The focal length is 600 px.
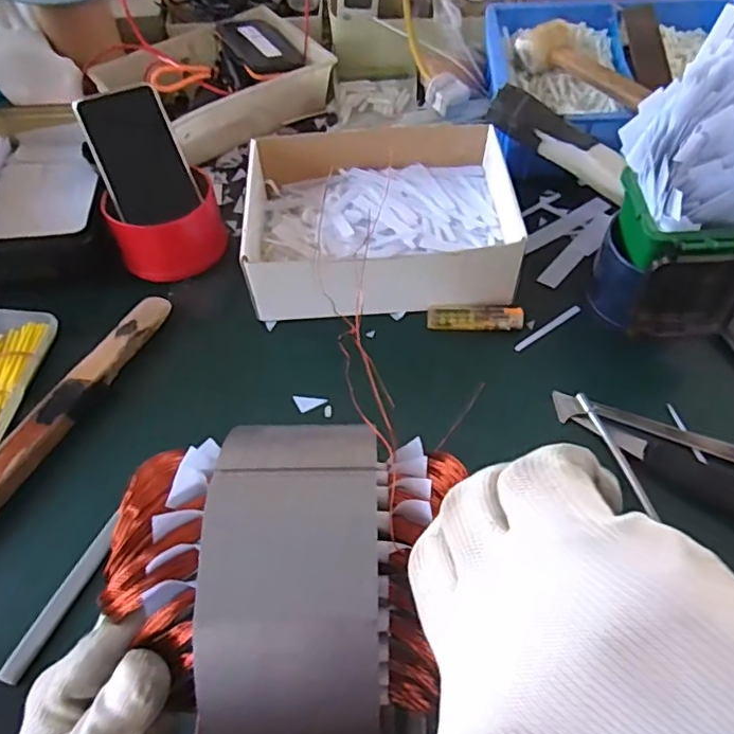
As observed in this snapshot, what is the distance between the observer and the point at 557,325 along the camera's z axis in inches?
21.56

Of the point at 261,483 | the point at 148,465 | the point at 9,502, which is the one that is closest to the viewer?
the point at 261,483

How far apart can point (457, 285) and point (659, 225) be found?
0.17 meters

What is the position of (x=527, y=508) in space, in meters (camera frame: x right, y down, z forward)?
(0.039, 0.035, 0.145)

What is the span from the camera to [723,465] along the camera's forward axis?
0.46m

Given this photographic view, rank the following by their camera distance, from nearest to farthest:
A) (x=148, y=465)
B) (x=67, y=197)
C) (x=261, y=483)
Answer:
(x=261, y=483) → (x=148, y=465) → (x=67, y=197)

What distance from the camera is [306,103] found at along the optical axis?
2.407 ft

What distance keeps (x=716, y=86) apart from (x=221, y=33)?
1.895 ft

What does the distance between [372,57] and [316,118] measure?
0.12 meters

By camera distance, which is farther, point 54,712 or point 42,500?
point 42,500

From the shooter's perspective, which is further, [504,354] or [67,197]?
[67,197]

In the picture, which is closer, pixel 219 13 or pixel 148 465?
pixel 148 465

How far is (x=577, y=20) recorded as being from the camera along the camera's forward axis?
2.312 ft

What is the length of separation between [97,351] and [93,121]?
23.1cm

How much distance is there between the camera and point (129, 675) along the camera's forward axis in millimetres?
249

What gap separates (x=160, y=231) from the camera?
1.844 feet

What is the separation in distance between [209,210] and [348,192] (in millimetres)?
137

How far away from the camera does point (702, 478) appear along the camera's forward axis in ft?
1.48

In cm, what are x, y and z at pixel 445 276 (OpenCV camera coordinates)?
(6.8, -7.8, 52.0)

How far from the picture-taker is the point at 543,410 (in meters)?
0.49

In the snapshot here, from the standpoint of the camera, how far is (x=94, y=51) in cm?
74.6

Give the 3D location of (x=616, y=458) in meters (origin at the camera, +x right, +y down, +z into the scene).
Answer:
(0.194, 0.070, 0.459)

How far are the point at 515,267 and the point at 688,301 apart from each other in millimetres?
142
